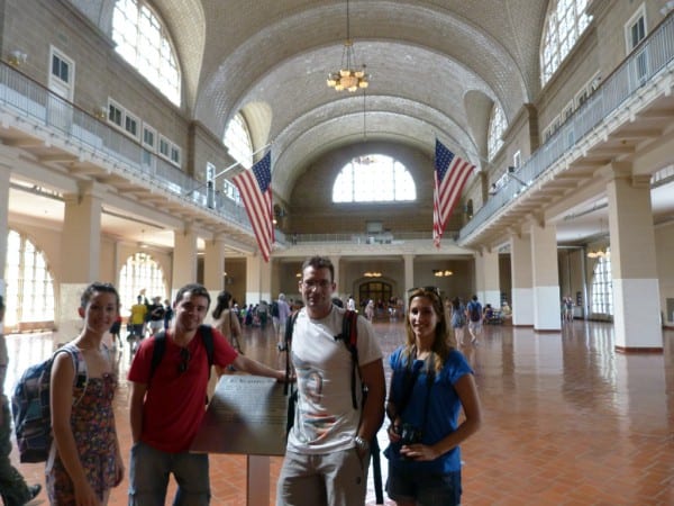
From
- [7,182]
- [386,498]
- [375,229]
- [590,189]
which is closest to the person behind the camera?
[386,498]

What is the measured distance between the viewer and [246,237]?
24938 mm

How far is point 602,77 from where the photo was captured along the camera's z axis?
40.9ft

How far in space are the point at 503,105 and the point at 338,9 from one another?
9.07 metres

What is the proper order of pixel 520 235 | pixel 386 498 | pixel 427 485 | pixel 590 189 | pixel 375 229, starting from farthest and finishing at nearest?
pixel 375 229 > pixel 520 235 > pixel 590 189 > pixel 386 498 > pixel 427 485

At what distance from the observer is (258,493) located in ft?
8.27

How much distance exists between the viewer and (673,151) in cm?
936

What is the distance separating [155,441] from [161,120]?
711 inches

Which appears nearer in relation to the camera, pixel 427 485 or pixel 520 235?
pixel 427 485

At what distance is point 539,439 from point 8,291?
2043cm

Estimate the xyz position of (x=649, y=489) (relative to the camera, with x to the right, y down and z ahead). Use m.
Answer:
(2.45, 1.85, 3.49)

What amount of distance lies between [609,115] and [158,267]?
87.0 ft

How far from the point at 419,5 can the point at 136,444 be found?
2214 cm

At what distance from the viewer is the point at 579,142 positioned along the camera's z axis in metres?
10.8

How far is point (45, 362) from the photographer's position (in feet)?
6.63

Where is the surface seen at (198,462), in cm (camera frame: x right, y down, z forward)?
(-70, 106, 226)

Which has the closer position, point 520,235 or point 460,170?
point 460,170

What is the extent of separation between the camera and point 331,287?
220 cm

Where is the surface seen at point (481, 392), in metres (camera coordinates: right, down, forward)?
(2.24, 2.17, 6.91)

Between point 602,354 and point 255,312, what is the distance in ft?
56.7

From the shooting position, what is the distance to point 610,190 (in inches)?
451

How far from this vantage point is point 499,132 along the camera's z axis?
994 inches

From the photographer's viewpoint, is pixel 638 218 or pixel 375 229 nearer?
pixel 638 218
